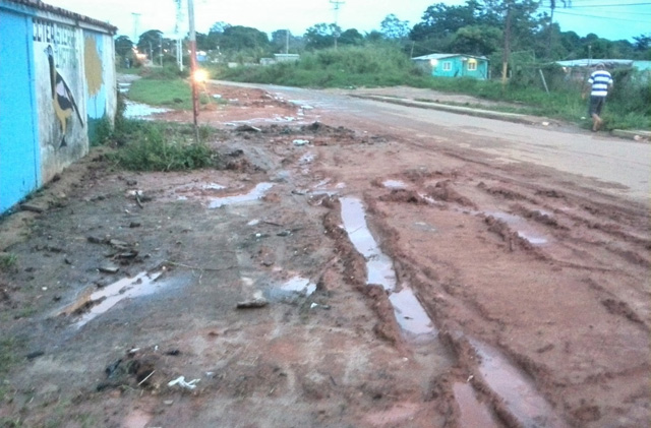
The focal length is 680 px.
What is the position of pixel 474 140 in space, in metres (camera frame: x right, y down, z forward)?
(3.58, -1.76, 16.38)

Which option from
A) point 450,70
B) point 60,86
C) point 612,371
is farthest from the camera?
point 450,70

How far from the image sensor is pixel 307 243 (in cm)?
770

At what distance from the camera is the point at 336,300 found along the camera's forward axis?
5.91 meters

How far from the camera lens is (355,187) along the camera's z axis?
35.5 feet

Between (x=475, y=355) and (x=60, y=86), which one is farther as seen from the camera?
(x=60, y=86)

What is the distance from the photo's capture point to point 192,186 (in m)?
11.0

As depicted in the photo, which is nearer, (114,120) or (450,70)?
(114,120)

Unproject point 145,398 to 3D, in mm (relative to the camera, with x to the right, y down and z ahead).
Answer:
(-1108, 1136, 4203)

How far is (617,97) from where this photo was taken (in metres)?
24.7

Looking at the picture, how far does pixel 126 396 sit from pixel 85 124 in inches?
415

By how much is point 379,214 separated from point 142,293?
12.2 feet

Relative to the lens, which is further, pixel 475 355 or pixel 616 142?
pixel 616 142

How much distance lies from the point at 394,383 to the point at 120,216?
18.6ft

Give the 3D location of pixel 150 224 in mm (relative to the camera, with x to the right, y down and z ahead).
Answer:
(-2200, 128, 8539)

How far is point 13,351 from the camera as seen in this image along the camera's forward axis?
194 inches

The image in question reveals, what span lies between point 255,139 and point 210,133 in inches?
44.1

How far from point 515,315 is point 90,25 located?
1226 centimetres

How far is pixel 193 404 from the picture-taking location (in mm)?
4145

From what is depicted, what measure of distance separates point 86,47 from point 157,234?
26.2 feet

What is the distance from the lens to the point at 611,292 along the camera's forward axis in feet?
19.5

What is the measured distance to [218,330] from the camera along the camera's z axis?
5.25 meters

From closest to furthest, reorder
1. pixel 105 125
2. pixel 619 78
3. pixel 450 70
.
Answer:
pixel 105 125
pixel 619 78
pixel 450 70
